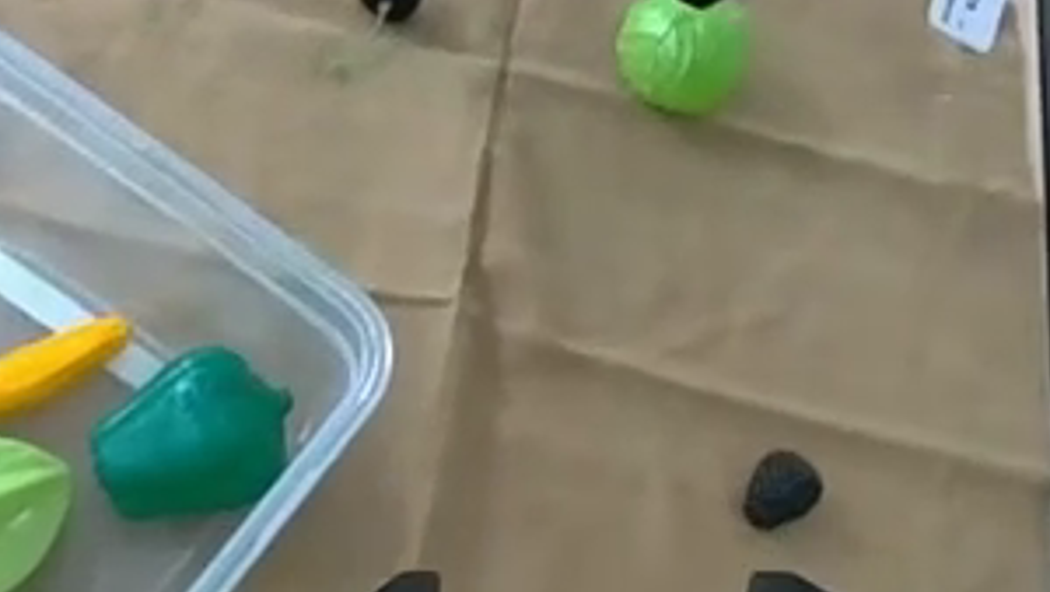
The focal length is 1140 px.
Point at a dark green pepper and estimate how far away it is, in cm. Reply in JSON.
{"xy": [190, 446], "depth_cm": 31.7}
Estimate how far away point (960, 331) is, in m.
0.432
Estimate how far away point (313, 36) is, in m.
0.423
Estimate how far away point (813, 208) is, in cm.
44.0
